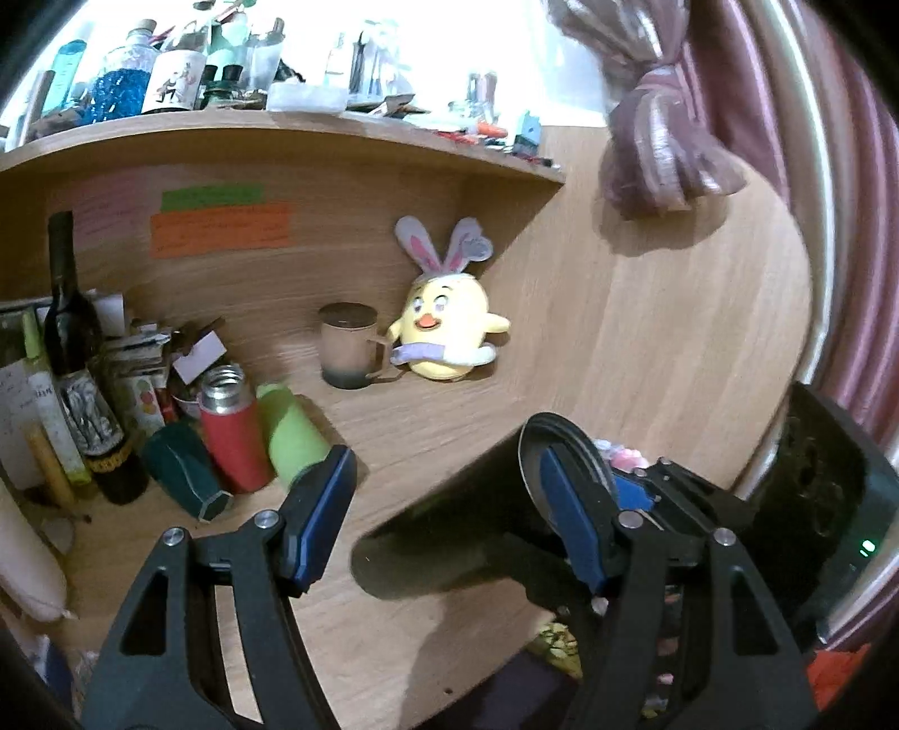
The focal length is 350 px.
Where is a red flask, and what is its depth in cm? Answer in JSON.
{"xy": [229, 416], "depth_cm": 26.0}
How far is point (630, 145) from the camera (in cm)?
27.5
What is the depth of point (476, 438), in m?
0.464
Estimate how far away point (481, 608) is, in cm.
23.8
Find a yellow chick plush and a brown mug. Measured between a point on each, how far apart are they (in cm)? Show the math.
Yellow chick plush: pixel (444, 320), depth ≈ 52.9 cm
Brown mug: pixel (348, 341), depth ≈ 48.3 cm
Difference in the image plane ≈ 14.3 cm
Depth difference = 52.9 - 48.3 = 4.6 cm
Distance = √(difference in the image plane² + depth difference²) = √(14.3² + 4.6²) = 15.0 cm
